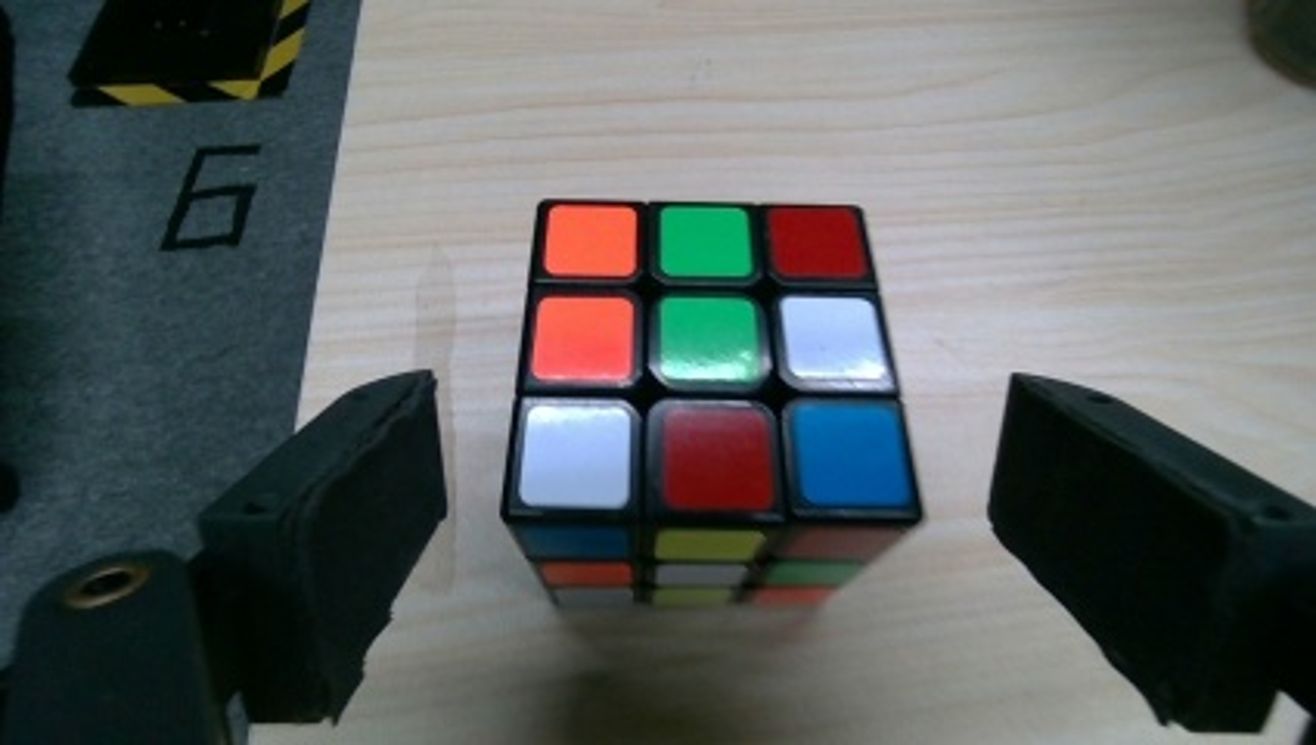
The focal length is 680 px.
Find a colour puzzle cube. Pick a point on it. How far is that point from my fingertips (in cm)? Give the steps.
Where the fingertips would meet: at (715, 417), depth ≈ 11.4 cm
Colour puzzle cube: at (709, 488), depth ≈ 8.9 cm
Ahead = object depth - fingertip depth = 8.9 - 11.4 = -2.5 cm
Right of the fingertips ≈ -0.3 cm
Down from the fingertips ≈ 0.8 cm
Distance = √(ahead² + right² + down²) = √((-2.5)² + (-0.3)² + 0.8²) = 2.6 cm
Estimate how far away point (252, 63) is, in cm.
116.1
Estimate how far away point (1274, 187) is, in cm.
20.0
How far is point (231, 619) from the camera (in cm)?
6.3
